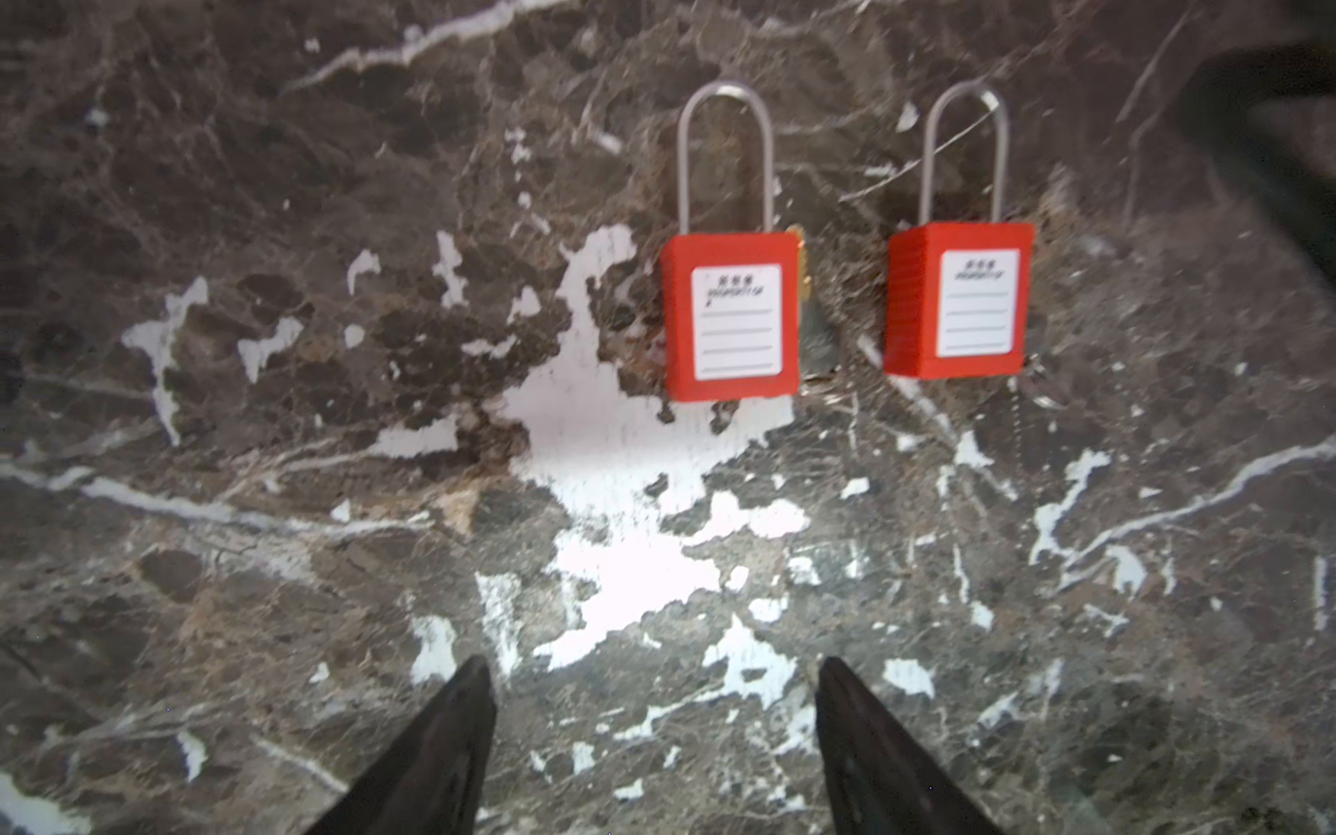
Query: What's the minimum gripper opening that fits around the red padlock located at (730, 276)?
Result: Around 38 millimetres
